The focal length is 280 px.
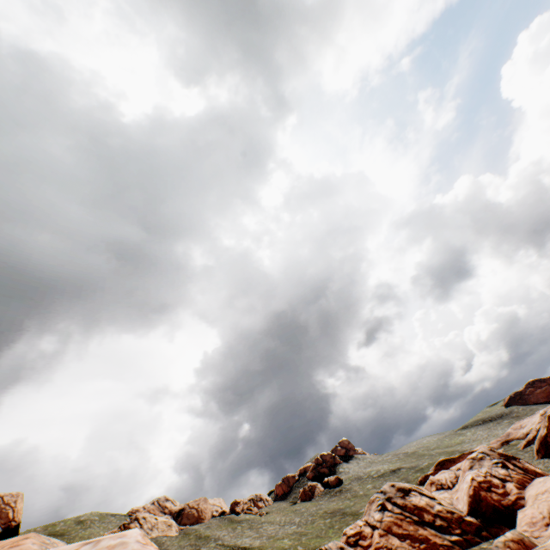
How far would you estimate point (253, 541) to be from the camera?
51531mm

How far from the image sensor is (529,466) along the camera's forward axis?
128 feet

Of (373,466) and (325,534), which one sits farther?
(373,466)

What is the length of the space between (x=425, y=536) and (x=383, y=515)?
490 cm

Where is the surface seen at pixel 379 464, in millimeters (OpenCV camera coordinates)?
(30043, 54522, 79125)

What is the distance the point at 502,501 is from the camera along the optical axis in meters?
33.4

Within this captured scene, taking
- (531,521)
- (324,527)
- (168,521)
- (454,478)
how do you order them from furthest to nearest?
(168,521) → (324,527) → (454,478) → (531,521)

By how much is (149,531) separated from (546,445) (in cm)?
8512

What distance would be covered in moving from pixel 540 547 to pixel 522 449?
1618 inches

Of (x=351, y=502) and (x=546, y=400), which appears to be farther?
(x=546, y=400)

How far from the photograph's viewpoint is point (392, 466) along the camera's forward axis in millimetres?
73438

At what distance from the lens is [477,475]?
1463 inches

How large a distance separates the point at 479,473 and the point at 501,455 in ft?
24.5

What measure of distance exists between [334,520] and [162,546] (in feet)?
121

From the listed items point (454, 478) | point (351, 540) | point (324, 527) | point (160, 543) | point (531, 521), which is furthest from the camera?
point (160, 543)

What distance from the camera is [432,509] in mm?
34875

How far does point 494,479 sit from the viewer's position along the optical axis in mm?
36500

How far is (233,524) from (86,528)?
41171mm

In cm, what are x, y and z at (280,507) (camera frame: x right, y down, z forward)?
(144, 6012, 7112)

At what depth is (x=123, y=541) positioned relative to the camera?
10.9 meters

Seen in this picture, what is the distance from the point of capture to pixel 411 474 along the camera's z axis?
6334 cm

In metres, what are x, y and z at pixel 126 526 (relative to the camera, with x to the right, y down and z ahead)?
(-35.54, 60.27, 65.94)

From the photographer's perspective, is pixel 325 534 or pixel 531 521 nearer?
pixel 531 521
